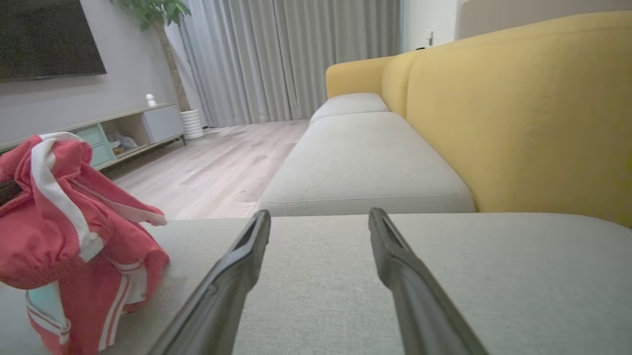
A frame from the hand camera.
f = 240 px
Operator: Where in the image do you see the garment, and how far from the camera (in cm)? Don't guess: give null if it isn't shown.
Robot: [64, 236], 19.5cm
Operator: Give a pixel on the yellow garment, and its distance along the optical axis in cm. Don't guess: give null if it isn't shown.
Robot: null
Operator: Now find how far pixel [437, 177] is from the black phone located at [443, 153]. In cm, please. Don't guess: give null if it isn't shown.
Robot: null
Operator: pixel [263, 122] vs pixel [108, 150], which is further away
Robot: Pixel [263, 122].
